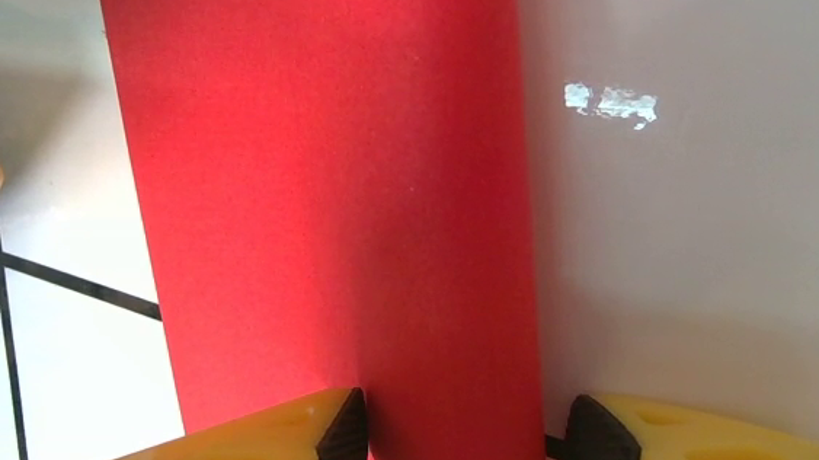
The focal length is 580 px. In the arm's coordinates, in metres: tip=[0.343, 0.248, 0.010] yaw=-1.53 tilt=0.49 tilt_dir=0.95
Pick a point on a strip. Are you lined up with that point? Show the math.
Strip: pixel (322, 139)
Spot straight below the gripper: (477, 414)
Gap right in the image ≈ -0.019 m
Gap up in the image ≈ 0.045 m
Image right, in the arm's axes = (cos(yaw), sin(yaw)) = (cos(-1.53), sin(-1.53)) = (0.041, -0.999)
Image up, in the arm's axes = (-sin(yaw), cos(yaw)) = (0.999, 0.041)
Move = gap right × image right + gap up × image up = -0.019 × (0.041, -0.999) + 0.045 × (0.999, 0.041) = (0.044, 0.021) m
New position = tip + move = (0.343, 0.248) + (0.044, 0.021) = (0.387, 0.269) m
Distance to move = √(0.044² + 0.021²) = 0.049 m
Lined up (within 0.02 m)? 0.049 ≥ 0.02, so no
